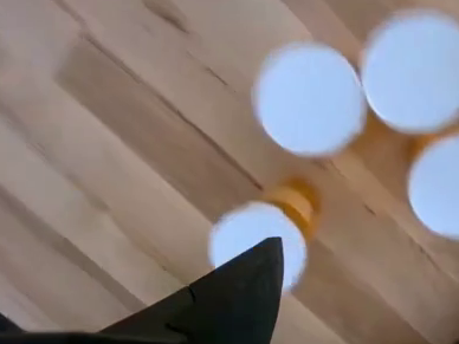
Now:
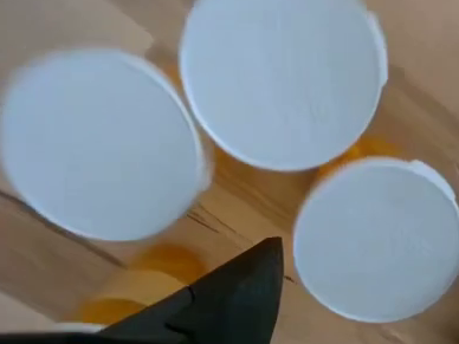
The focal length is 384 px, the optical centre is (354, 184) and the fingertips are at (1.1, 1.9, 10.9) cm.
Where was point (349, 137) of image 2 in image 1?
[446, 118]
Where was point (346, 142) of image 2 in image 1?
[444, 121]
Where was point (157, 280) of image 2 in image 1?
[294, 199]
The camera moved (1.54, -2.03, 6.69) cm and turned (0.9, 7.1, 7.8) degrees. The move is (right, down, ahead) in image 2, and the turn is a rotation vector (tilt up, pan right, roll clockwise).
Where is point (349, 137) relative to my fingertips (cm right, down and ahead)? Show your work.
Same point in image 1: (446, 118)
Lens distortion: small
Without the rotation = (446, 118) rotated by (-0.9, -7.1, -7.8) degrees = (388, 117)
Shift in x = 388 - 349 = 39 px
Pixels from centre = 388 - 354 = 34 px
Depth = (focal length * move right - pixels from centre * move ahead) / shift = (384 * 1.54 - 34 * 6.69) / 39 = (591.36 - 227.46) / 39 = 363.9 / 39 = 9.3 cm
Right of the camera = (x - centre x) * depth / focal length = (349 - 354) * 9.3 / 384 = -0.1 cm
Down from the camera = (y - centre y) * depth / focal length = (137 - 184) * 9.3 / 384 = -1.1 cm
Offset = (right, down, depth) - fingertips = (-0.1, -1.1, 9.3) - (1.1, 1.9, 10.9) = (-1.2, -3.0, -1.6) cm
Between the fingers? no
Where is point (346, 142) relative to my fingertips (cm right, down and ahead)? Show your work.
Same point in image 1: (444, 121)
Lens distortion: small
Without the rotation = (444, 121) rotated by (-0.9, -7.1, -7.8) degrees = (386, 120)
Shift in x = 386 - 346 = 40 px
Pixels from centre = 386 - 354 = 32 px
Depth = (focal length * move right - pixels from centre * move ahead) / shift = (384 * 1.54 - 32 * 6.69) / 40 = (591.36 - 214.08) / 40 = 377.28 / 40 = 9.4 cm
Right of the camera = (x - centre x) * depth / focal length = (346 - 354) * 9.4 / 384 = -0.2 cm
Down from the camera = (y - centre y) * depth / focal length = (142 - 184) * 9.4 / 384 = -1.0 cm
Offset = (right, down, depth) - fingertips = (-0.2, -1.0, 9.4) - (1.1, 1.9, 10.9) = (-1.3, -2.9, -1.5) cm
Between the fingers? no
